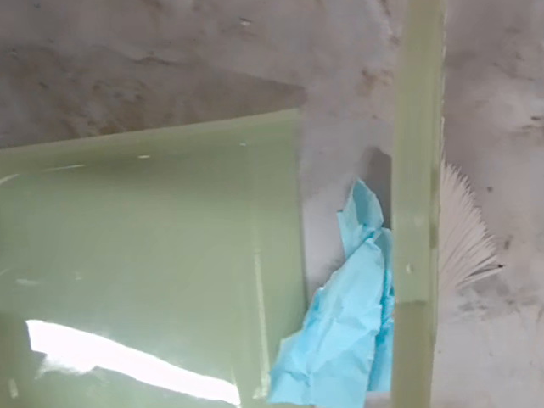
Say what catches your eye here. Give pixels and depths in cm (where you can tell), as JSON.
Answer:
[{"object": "light blue scrap", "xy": [339, 321], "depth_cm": 21.1}, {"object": "green brush", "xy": [417, 136]}]

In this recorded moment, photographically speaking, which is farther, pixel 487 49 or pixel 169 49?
pixel 169 49

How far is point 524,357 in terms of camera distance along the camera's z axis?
20.4 centimetres

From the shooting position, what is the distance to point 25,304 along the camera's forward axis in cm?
22.3

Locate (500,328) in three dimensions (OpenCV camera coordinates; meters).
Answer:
(0.087, 0.045, 0.203)

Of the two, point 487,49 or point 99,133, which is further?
point 99,133

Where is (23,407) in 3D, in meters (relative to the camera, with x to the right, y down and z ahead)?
(-0.086, 0.070, 0.231)

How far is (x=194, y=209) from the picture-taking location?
21.4cm

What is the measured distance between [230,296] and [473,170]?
9.9 cm

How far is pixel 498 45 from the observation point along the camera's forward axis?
0.185 meters

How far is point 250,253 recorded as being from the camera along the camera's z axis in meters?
0.215

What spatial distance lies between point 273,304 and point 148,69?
0.287 ft

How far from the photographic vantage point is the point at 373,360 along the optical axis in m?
0.211

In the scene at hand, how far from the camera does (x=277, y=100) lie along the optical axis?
0.206 metres

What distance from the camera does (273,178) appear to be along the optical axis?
0.210m

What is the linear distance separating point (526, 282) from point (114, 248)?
14.9cm

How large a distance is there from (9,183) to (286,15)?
10.4 cm
